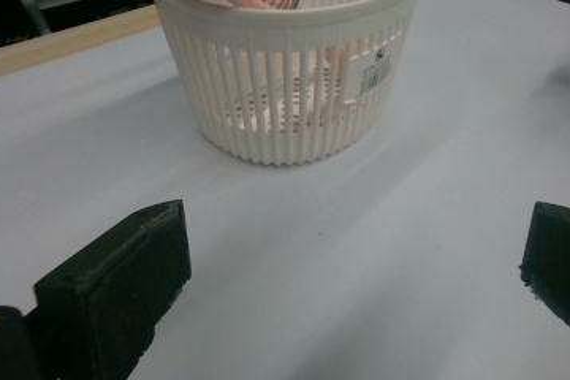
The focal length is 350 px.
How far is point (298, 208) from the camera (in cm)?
20.9
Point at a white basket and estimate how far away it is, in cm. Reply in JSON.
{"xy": [285, 106], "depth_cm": 18.6}
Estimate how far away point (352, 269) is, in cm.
18.5
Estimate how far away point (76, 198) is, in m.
0.20
